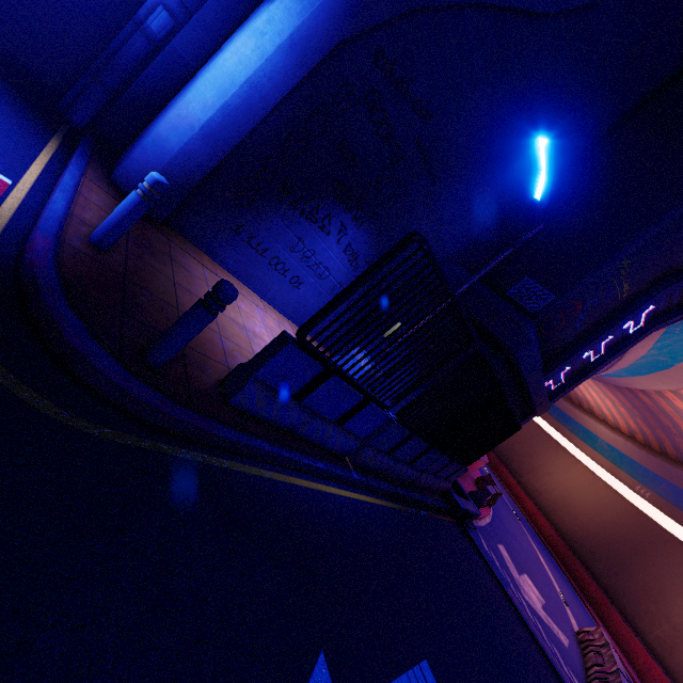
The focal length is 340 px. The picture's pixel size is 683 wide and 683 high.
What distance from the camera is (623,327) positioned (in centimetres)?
1014

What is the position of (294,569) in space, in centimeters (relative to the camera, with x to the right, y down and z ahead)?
(-45, 215, 323)

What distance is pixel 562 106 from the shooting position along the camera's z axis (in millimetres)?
8000

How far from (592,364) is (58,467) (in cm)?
1317

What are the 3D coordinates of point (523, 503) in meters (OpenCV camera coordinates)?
(18.60, 16.53, 34.91)

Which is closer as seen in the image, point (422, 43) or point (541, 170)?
point (422, 43)

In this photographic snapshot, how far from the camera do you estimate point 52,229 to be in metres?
3.42

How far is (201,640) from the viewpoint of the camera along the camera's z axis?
7.06ft

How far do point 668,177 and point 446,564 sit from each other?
9688 millimetres

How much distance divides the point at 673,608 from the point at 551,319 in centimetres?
2535

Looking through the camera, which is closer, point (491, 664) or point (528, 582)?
point (491, 664)

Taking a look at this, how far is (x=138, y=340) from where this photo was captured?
3322 millimetres

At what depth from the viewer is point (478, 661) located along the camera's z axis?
16.4ft

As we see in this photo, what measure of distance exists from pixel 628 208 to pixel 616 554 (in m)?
29.9

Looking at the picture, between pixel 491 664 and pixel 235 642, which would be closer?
pixel 235 642

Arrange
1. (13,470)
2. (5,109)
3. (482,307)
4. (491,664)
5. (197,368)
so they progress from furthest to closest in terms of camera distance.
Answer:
(482,307)
(491,664)
(5,109)
(197,368)
(13,470)

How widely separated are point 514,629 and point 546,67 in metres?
12.0

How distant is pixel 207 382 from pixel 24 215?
2527mm

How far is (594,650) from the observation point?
36.6 feet

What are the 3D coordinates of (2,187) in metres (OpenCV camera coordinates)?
(-3.52, -1.60, 3.55)

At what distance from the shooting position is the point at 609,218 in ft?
26.2

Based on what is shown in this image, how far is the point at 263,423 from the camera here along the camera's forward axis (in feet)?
13.8

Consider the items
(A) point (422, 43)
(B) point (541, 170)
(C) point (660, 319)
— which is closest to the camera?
(A) point (422, 43)
